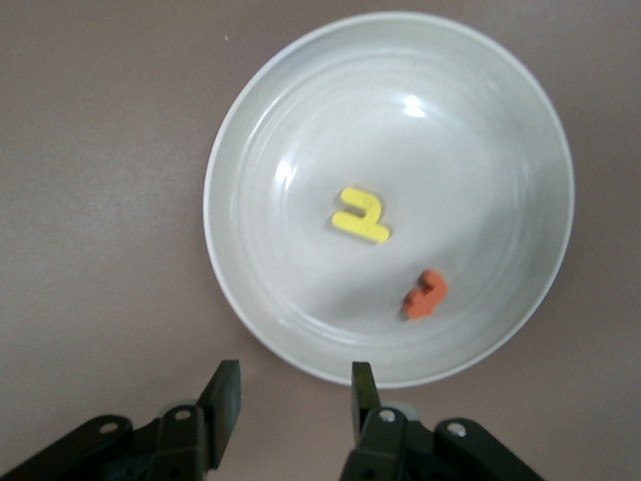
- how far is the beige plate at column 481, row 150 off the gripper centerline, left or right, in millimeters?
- 102 mm to the right, more or less.
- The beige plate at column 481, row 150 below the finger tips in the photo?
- No.
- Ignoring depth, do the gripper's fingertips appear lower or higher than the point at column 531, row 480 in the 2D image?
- In the 2D image, the gripper's fingertips appear higher than the point at column 531, row 480.
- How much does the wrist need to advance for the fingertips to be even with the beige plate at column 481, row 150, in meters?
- Around 0.070 m to go.
